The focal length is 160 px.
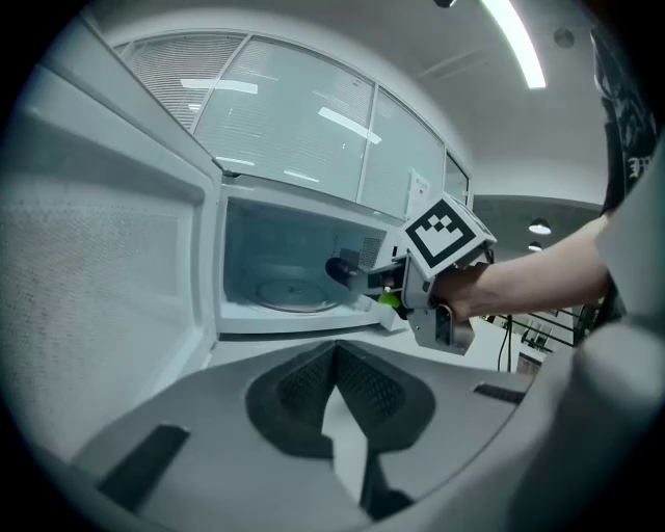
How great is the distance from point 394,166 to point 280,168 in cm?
88.8

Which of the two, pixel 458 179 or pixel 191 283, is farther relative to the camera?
pixel 458 179

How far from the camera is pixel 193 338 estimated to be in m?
0.134

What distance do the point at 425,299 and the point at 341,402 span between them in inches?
6.17

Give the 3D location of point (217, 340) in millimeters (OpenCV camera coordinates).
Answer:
(-190, 123, 209)

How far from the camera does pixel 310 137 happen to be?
0.784 m

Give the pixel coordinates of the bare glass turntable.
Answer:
[286,293]

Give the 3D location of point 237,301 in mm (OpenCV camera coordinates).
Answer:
(-178, 68, 261)

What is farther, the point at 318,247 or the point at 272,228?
the point at 318,247

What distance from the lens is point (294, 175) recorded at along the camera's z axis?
31.74 inches

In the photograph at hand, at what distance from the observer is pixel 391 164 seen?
3.523ft

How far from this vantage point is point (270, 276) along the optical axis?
0.439 m

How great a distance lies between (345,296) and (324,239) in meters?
0.223

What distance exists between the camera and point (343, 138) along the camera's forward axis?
86.8cm

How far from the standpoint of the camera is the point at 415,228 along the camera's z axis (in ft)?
0.485

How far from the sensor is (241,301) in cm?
26.7

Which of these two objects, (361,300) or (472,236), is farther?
(361,300)

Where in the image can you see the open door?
(94, 281)

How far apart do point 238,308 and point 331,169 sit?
94.6 cm
